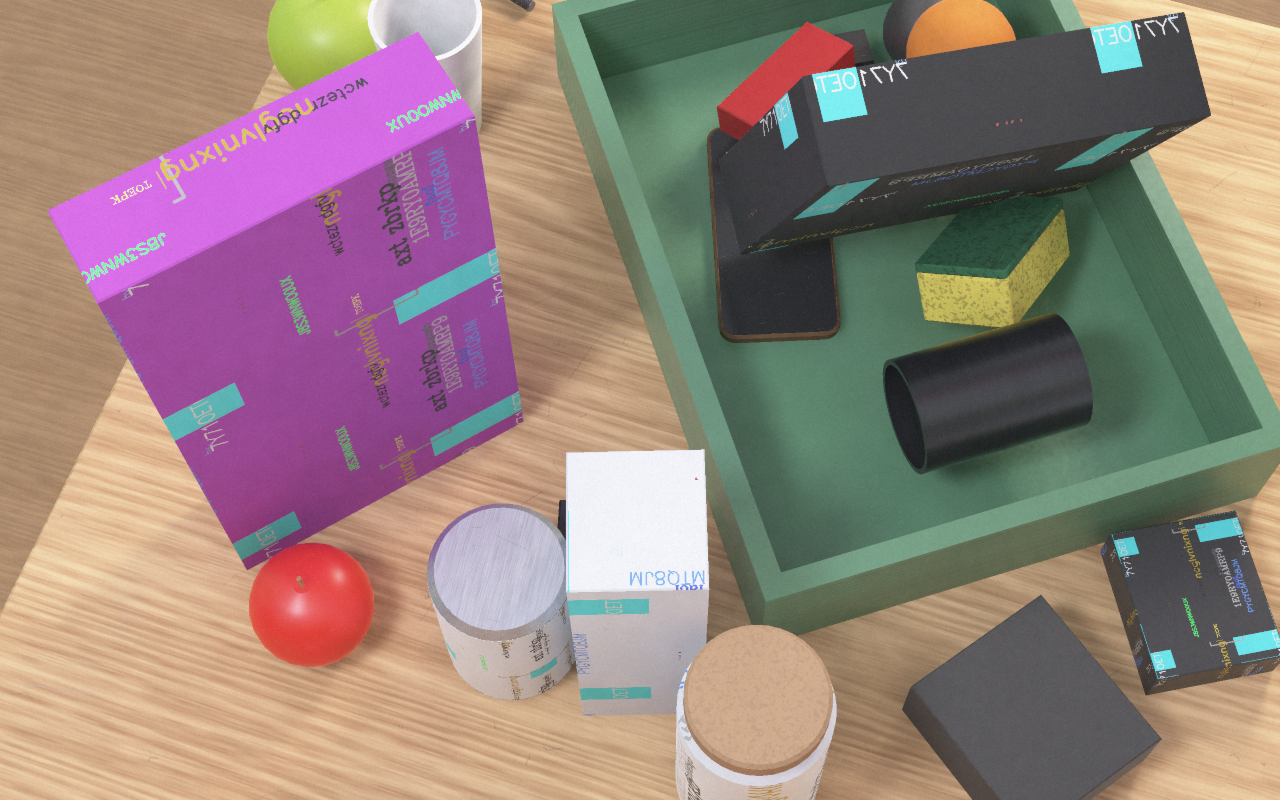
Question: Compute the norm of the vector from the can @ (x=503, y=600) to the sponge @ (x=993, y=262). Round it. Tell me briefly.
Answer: Straight line: 34 cm.

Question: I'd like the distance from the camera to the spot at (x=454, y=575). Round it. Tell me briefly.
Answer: It's 97 cm away.

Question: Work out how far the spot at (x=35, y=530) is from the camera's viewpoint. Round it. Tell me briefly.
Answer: Depth: 205 cm.

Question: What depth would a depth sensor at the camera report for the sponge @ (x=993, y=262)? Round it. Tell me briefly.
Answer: Approximately 107 cm.

